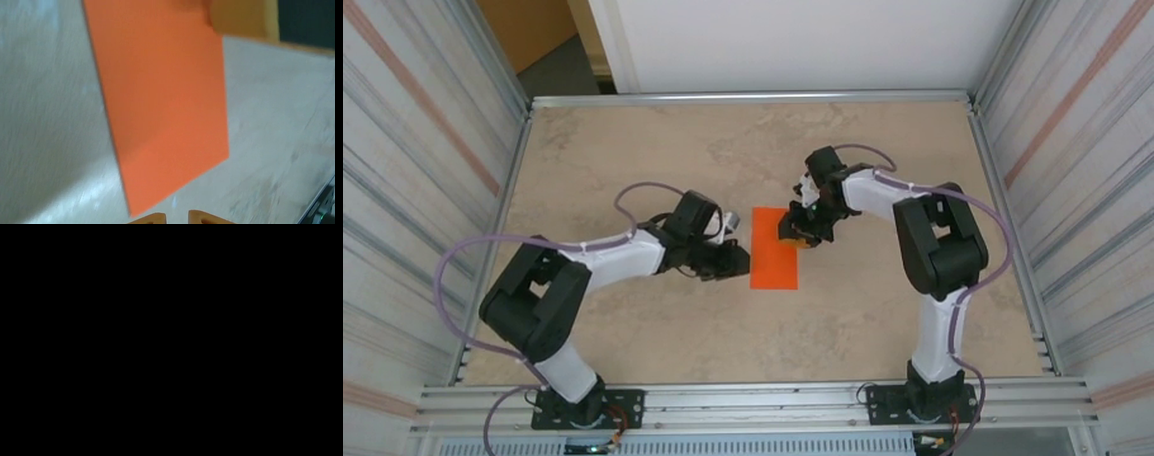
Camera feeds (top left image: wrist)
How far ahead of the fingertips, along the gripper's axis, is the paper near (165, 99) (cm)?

6 centimeters

